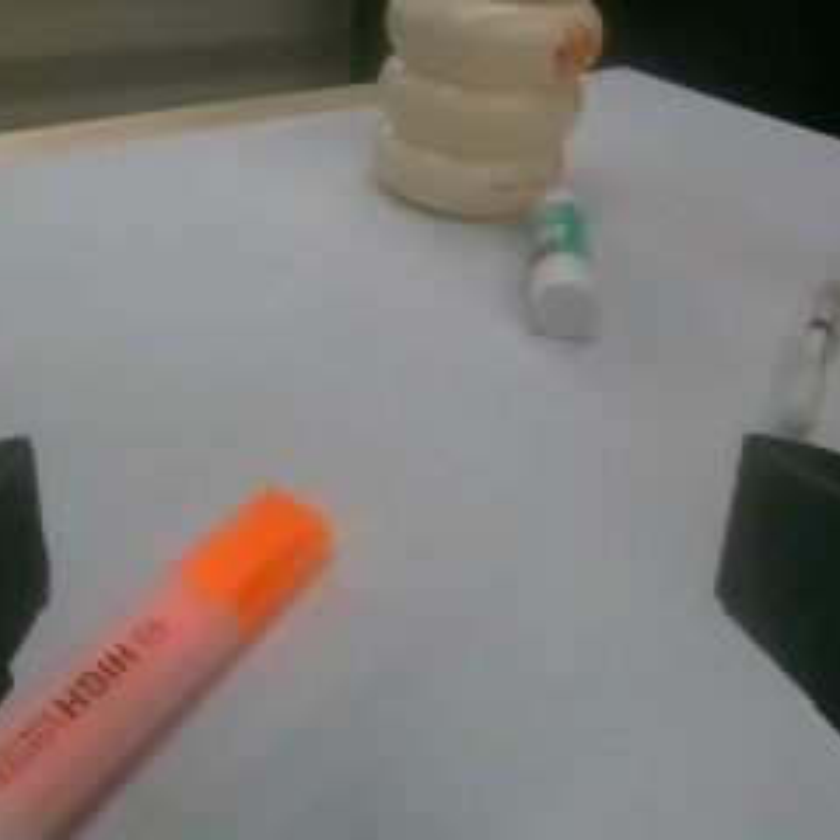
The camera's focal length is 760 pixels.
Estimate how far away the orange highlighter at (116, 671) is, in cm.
16.5
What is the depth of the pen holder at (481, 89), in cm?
36.4
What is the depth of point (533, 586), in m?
0.208
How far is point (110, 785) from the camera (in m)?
0.160
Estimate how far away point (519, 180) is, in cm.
37.3
